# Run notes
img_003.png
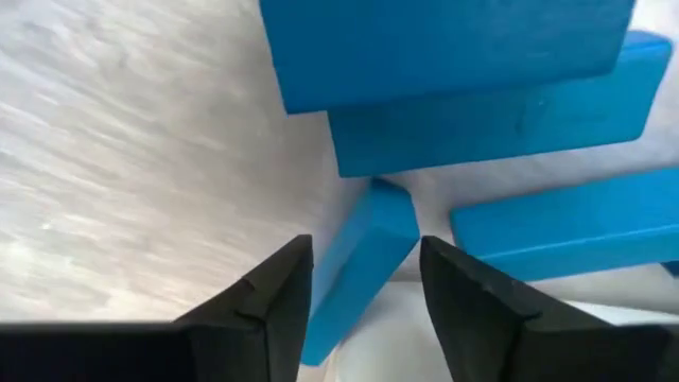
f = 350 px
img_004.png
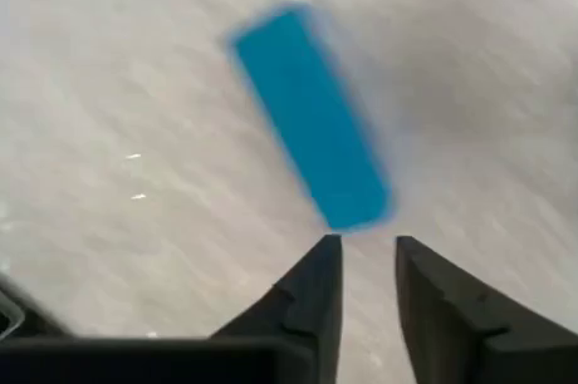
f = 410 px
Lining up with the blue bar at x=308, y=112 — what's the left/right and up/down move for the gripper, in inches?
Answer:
Left by 0.8 in and up by 1.1 in
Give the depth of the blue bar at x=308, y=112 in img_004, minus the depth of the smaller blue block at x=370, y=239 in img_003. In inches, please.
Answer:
2.0 in
